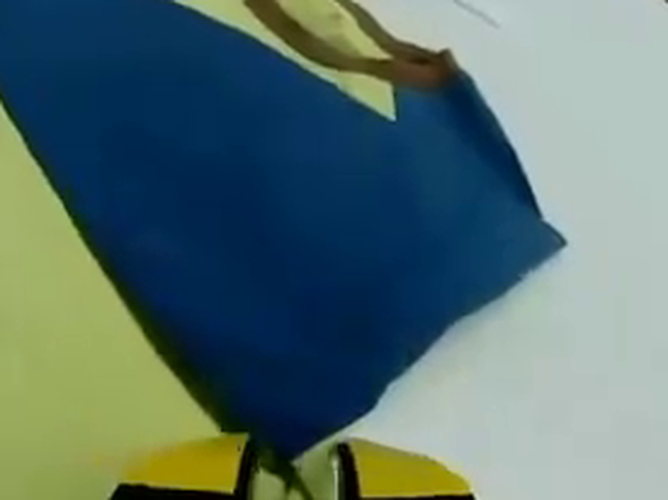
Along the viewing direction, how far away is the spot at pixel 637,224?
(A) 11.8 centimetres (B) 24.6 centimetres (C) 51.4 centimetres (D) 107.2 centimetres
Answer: (B)
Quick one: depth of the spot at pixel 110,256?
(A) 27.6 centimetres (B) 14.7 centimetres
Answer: (B)
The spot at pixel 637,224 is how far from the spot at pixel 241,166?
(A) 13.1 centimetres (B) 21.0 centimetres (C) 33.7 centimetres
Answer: (B)
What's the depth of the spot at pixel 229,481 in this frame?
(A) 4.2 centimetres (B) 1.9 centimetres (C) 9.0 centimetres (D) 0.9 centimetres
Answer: (C)
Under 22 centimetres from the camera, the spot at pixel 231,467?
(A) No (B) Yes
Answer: (B)
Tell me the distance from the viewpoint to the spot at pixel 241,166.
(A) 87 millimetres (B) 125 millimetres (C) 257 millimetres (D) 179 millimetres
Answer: (D)
